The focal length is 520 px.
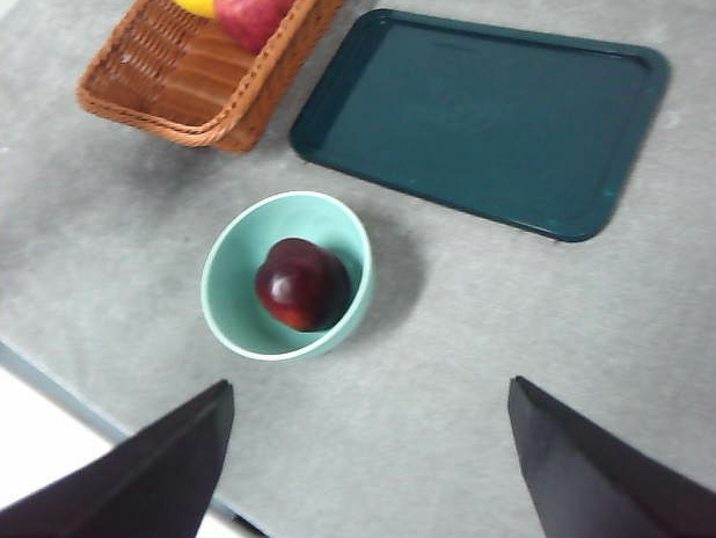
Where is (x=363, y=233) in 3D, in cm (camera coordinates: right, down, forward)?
(0.3, -2.2, 32.3)

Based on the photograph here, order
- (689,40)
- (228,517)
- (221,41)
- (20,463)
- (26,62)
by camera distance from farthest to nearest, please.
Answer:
(26,62)
(221,41)
(20,463)
(689,40)
(228,517)

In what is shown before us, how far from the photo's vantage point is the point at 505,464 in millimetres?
307

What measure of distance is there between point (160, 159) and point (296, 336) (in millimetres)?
252

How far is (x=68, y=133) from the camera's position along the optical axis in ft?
1.87

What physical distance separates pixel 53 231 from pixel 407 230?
354mm

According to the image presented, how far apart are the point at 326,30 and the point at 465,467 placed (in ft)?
1.34

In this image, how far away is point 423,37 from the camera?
1.500 ft

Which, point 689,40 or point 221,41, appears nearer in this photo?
point 689,40

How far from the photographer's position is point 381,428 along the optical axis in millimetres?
338

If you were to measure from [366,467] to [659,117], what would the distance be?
1.017 ft

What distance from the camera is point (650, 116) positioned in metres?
0.36

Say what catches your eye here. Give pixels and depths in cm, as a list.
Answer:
- dark flat tray (489, 115): 40.3 cm
- plum (301, 284): 32.9 cm

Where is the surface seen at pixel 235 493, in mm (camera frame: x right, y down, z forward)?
(-82, 150, 353)

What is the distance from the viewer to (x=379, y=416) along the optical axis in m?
0.34

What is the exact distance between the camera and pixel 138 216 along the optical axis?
0.49 meters

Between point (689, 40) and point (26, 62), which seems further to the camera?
point (26, 62)

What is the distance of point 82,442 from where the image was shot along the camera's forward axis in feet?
1.35
